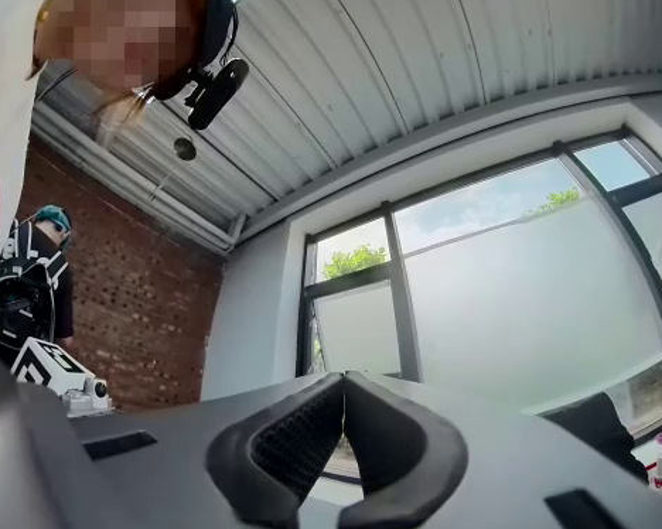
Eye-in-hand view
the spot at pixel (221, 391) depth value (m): 1.68
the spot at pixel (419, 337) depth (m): 1.32
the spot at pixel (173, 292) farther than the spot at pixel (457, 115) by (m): 0.60
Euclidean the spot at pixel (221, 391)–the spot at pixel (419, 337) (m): 1.77
